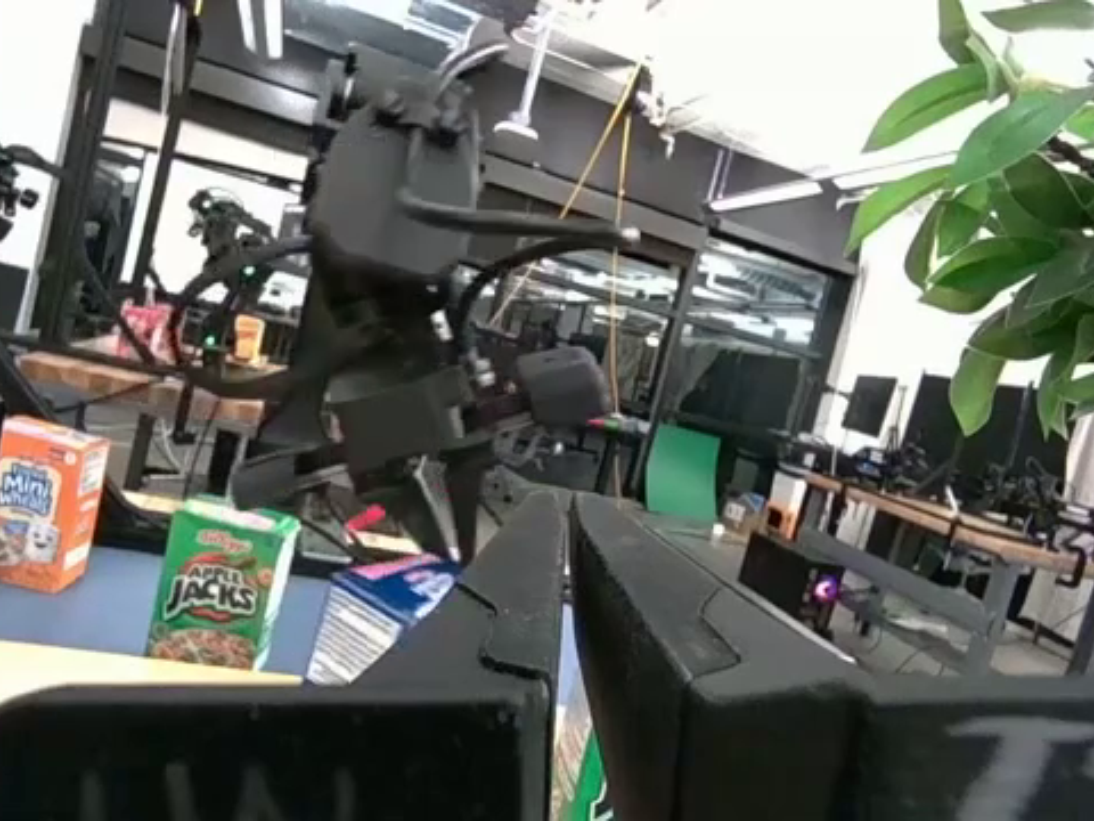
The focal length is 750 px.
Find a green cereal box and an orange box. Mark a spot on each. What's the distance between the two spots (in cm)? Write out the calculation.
Green cereal box: at (231, 546), depth ~ 48.0 cm
Orange box: at (49, 457), depth ~ 56.4 cm
Gap in the image plane ~ 17.9 cm
Depth gap = 56.4 - 48.0 = 8.4 cm
Distance = sqrt(gap in the image plane**2 + depth gap**2) = sqrt(17.9**2 + 8.4**2) = 19.8 cm
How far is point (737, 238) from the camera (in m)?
5.220
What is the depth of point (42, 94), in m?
3.604
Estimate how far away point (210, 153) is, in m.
4.503
